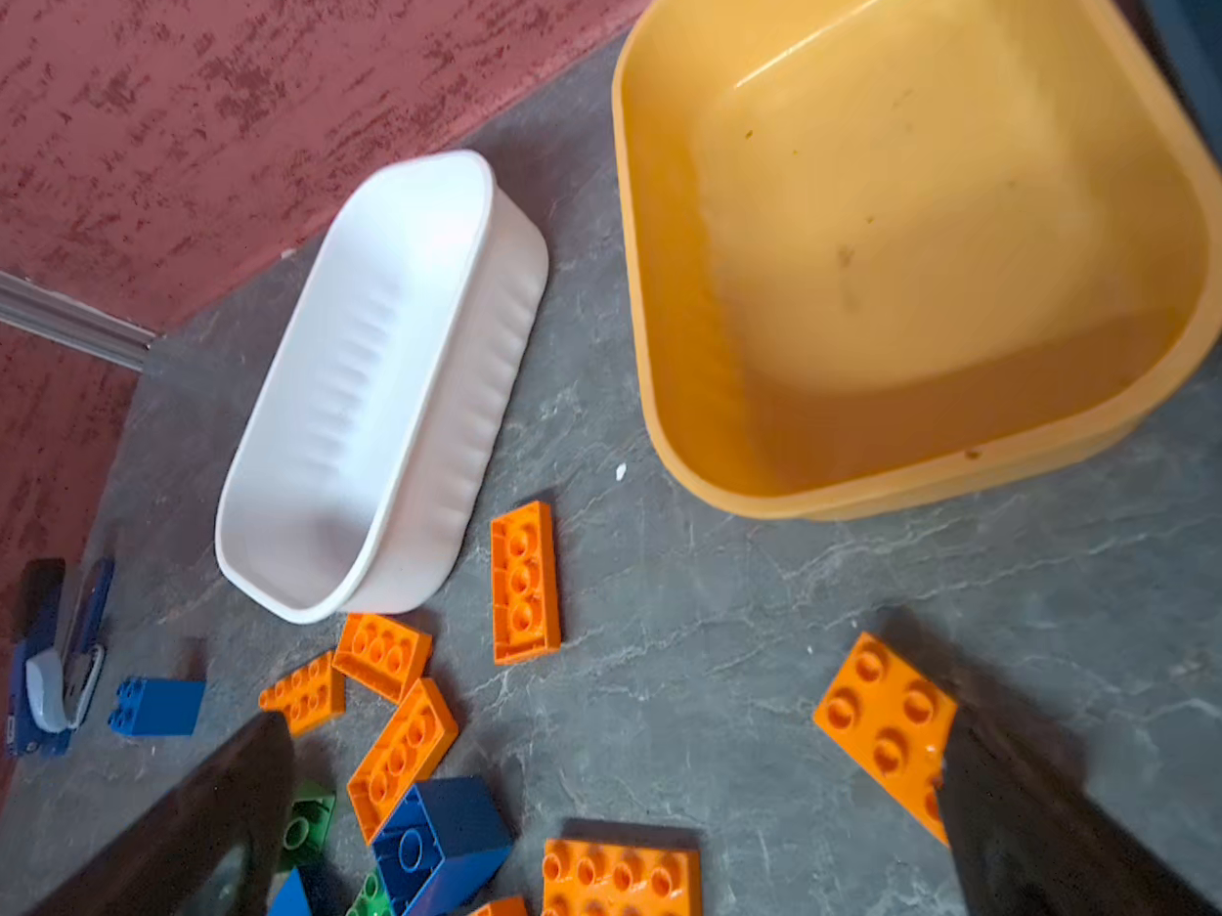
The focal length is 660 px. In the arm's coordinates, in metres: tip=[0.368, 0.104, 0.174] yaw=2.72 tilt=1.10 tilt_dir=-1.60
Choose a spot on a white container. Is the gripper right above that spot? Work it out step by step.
White container: at (362, 455)
Spot straight below the gripper: (889, 754)
Offset right in the picture ≈ -0.307 m
Offset up in the picture ≈ 0.168 m
Picture right, in the arm's axes = (cos(yaw), sin(yaw)) = (cos(2.72), sin(2.72)) = (-0.912, 0.409)
Picture up, in the arm's axes = (-sin(yaw), cos(yaw)) = (-0.409, -0.912)
Move = offset right × picture right + offset up × picture up = -0.307 × (-0.912, 0.409) + 0.168 × (-0.409, -0.912) = (0.211, -0.279) m
Goal = tip + move = (0.368, 0.104) + (0.211, -0.279) = (0.579, -0.175) m
Length of the move = √(0.211² + (-0.279)²) = 0.350 m
Lined up (within 0.02 m)? 0.350 ≥ 0.02, so no
